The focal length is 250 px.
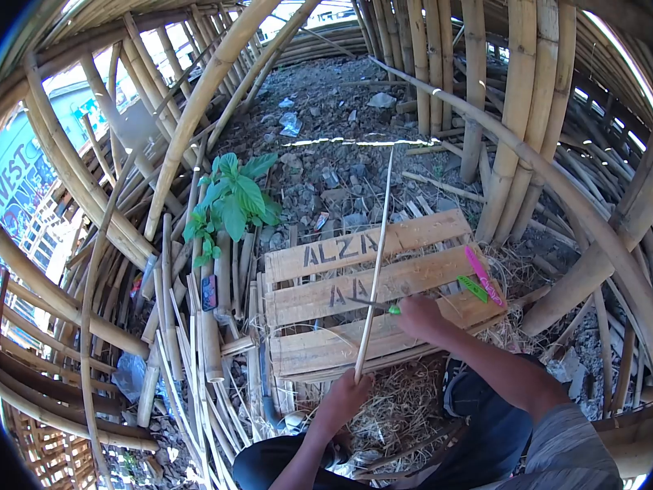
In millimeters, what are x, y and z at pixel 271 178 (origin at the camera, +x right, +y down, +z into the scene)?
(-361, -431, 1581)

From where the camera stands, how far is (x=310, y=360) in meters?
0.528

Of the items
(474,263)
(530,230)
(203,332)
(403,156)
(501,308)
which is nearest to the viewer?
(501,308)

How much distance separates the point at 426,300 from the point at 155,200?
1087 millimetres

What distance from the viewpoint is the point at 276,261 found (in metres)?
0.690

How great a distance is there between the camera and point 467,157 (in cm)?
115.7

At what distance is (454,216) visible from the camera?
672 mm

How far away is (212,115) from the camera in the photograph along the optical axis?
87.87 inches

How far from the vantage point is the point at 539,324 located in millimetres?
582

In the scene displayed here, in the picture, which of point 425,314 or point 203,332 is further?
point 203,332

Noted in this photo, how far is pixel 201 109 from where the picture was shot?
1.970 feet

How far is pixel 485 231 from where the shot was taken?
0.915 m

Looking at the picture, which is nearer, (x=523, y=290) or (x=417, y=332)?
(x=417, y=332)

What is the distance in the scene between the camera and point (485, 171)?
1.122 meters

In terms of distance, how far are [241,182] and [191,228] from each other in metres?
0.380

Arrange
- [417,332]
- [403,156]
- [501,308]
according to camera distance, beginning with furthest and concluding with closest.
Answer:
[403,156], [501,308], [417,332]

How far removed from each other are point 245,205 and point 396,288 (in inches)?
29.43

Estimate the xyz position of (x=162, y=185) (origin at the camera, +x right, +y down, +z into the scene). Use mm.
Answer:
(-662, -231, 826)

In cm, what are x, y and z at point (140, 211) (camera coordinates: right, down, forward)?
(-128.1, -21.8, 135.6)

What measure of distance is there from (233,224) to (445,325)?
0.970 m

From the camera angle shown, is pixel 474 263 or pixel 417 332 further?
pixel 474 263

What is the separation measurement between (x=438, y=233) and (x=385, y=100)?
1.714 m

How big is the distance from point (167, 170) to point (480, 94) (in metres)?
1.397
